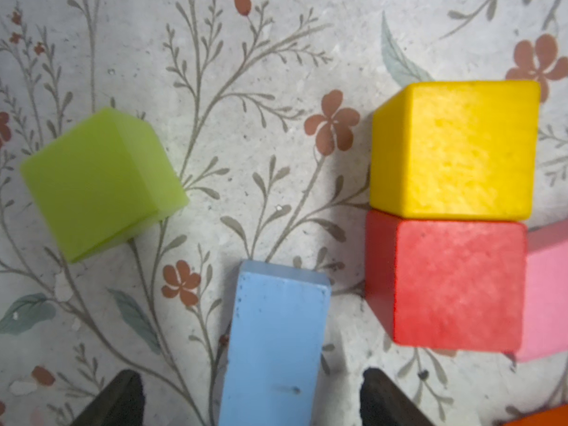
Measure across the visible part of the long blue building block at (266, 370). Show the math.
True size ≈ 2.9 cm
Edges: (227, 364), (317, 378)
Apparent size = √((317 - 227)² + (378 - 364)²) = 91 px
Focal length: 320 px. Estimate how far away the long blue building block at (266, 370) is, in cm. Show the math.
Distance from the camera = focal length · true size / apparent size = 320 · 2.9 / 91 = 10.2 cm
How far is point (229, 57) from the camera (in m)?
0.105
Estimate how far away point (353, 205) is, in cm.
10.5
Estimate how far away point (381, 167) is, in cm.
9.3
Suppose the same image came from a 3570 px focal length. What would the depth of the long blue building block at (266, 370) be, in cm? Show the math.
Distance from the camera = focal length · true size / apparent size = 3570 · 2.9 / 91 = 113.8 cm
